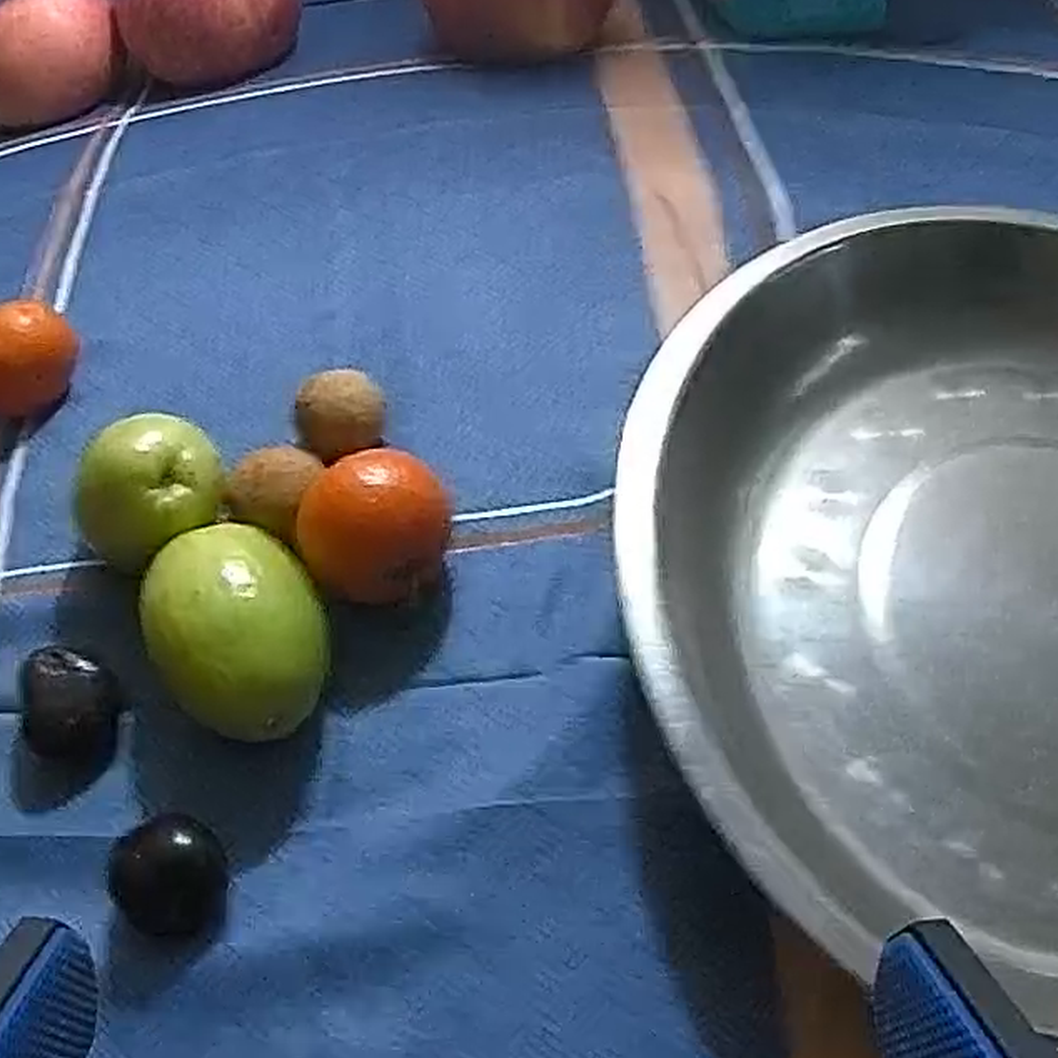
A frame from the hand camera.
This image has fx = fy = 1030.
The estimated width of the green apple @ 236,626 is thirty-nine millimetres.
